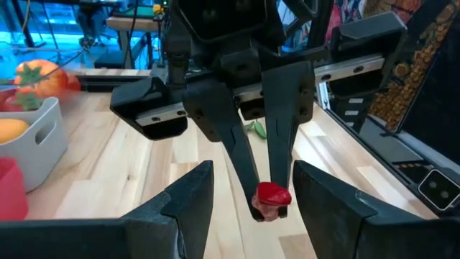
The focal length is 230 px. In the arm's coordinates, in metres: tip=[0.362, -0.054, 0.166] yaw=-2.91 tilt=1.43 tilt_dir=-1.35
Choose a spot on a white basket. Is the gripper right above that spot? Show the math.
White basket: at (37, 148)
Spot straight below the gripper: (250, 193)
Offset right in the picture: about -0.255 m
Offset up in the picture: about 0.165 m
Picture right, in the arm's axes = (cos(yaw), sin(yaw)) = (cos(-2.91), sin(-2.91)) = (-0.973, -0.230)
Picture up, in the arm's axes = (-sin(yaw), cos(yaw)) = (0.230, -0.973)
Move = offset right * picture right + offset up * picture up = -0.255 * (-0.973, -0.230) + 0.165 * (0.230, -0.973) = (0.286, -0.102) m
Target = tip + move = (0.362, -0.054) + (0.286, -0.102) = (0.648, -0.156) m
Distance to move = sqrt(0.286^2 + (-0.102)^2) = 0.304 m
Lined up (within 0.02 m)? 0.304 >= 0.02, so no
